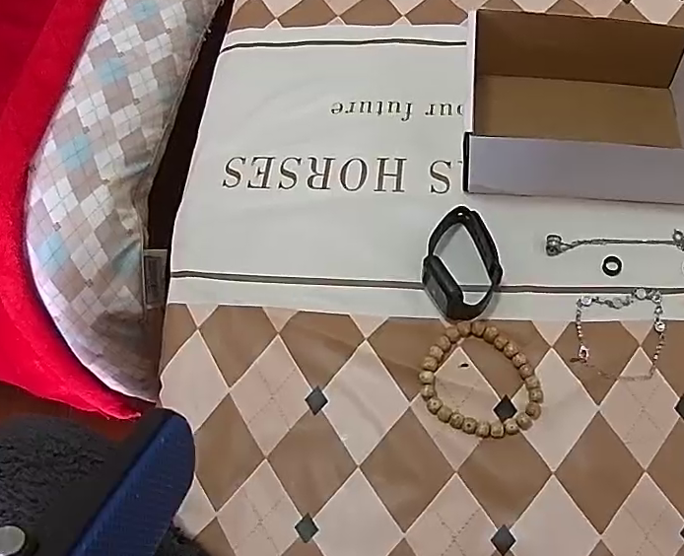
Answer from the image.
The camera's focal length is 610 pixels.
<question>please estimate depth for the spot at pixel (105,285)
Roughly is fine.</question>
<answer>That's 0.49 metres.</answer>
<question>Using depth, how far is the spot at pixel (589,325) from the spot at pixel (577,211)? Roughly is fine.</question>
<answer>My estimate is 0.09 metres.</answer>
<question>What distance separates the spot at pixel (238,16) from the camera? Roughly is fine.</question>
<answer>Maybe 0.54 metres.</answer>
<question>Judge whether the spot at pixel (589,325) lies more than 0.8 metres away from the camera. Reply YES or NO.</question>
<answer>NO</answer>
<question>Quick check: how far is the spot at pixel (238,16) from the spot at pixel (531,168)? Roughly is fine.</question>
<answer>Close to 0.33 metres.</answer>
<question>The spot at pixel (577,211) — depth? Roughly is fine.</question>
<answer>The depth is 0.41 metres.</answer>
